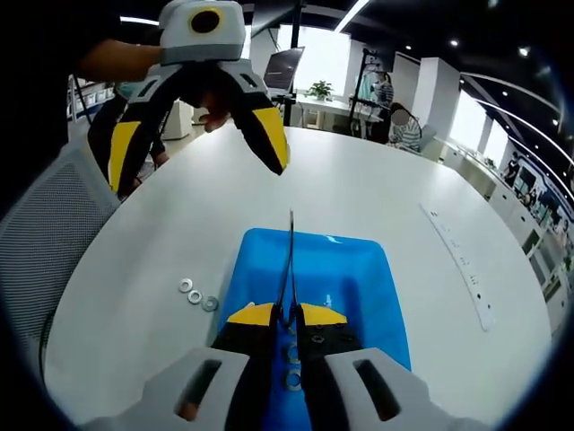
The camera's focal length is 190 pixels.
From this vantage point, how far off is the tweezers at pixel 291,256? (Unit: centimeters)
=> 16.6
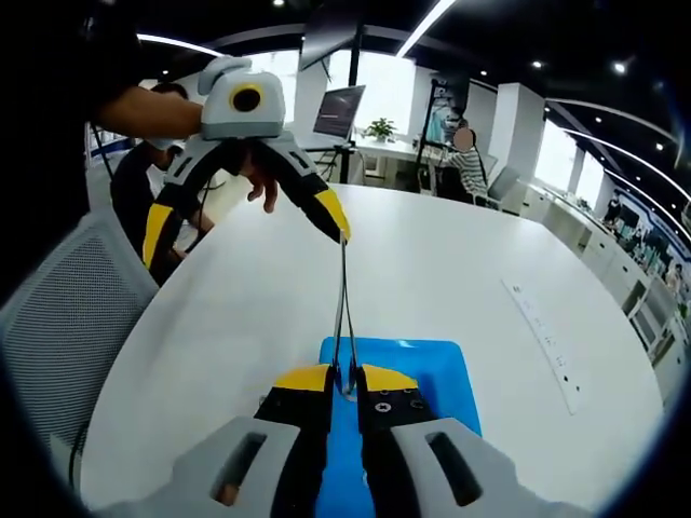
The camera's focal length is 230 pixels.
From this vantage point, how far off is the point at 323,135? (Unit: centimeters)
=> 86.7
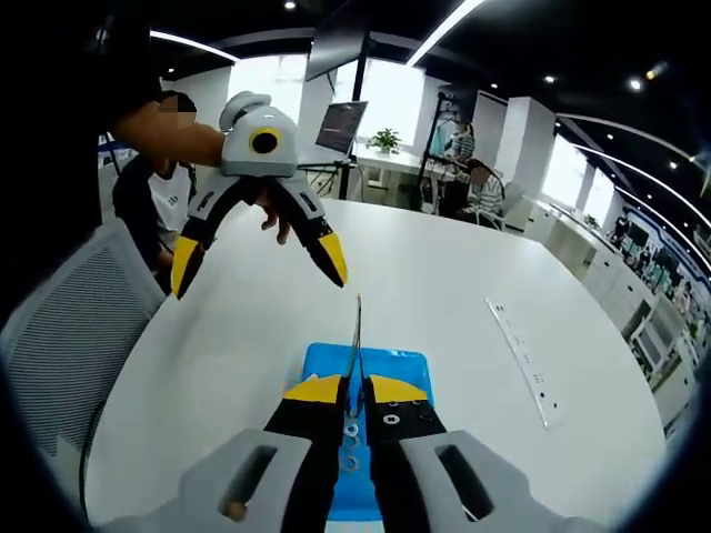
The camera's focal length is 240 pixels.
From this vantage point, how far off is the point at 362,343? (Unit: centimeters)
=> 29.8
